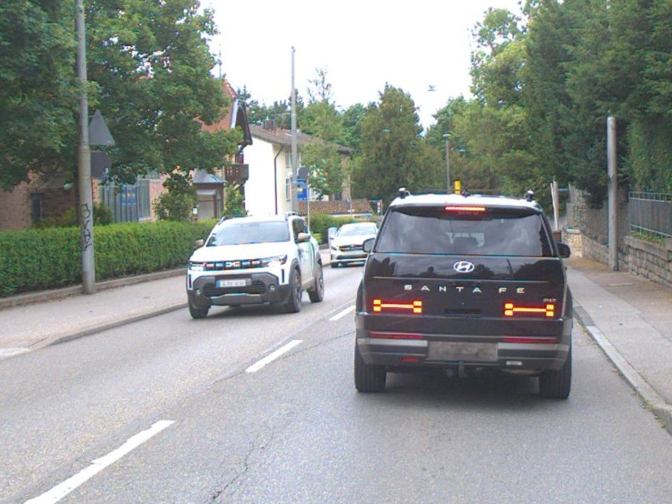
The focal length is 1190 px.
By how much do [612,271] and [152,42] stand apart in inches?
592

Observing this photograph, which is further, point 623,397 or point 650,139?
point 650,139

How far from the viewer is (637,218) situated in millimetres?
28656

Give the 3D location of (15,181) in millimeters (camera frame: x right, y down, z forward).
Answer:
(-9423, -1975, 35519)

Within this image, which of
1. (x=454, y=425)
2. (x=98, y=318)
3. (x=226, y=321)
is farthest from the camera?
(x=98, y=318)

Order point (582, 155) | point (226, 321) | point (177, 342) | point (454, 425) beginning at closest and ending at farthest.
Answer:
point (454, 425) < point (177, 342) < point (226, 321) < point (582, 155)

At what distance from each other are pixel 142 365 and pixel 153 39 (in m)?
23.8

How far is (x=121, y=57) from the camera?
35291 millimetres

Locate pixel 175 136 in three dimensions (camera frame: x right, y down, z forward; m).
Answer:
(-5.28, -3.63, 39.55)

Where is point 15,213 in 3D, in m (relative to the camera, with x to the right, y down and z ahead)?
(-11.12, -1.29, 41.87)

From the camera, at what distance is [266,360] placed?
508 inches

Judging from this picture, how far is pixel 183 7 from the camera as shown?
37337 millimetres

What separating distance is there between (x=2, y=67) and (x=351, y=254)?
1983 centimetres

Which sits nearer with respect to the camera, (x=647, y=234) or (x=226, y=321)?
(x=226, y=321)

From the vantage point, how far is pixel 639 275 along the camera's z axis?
27.8 metres

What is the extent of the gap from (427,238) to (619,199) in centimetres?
2027

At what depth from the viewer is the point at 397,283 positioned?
957 cm

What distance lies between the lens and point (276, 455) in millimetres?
7908

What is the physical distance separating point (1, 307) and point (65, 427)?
13702mm

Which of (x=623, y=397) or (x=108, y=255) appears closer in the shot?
(x=623, y=397)

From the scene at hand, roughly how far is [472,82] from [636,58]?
1861 inches

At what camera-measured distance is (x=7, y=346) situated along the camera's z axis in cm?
1609

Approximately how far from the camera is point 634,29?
20.6 meters
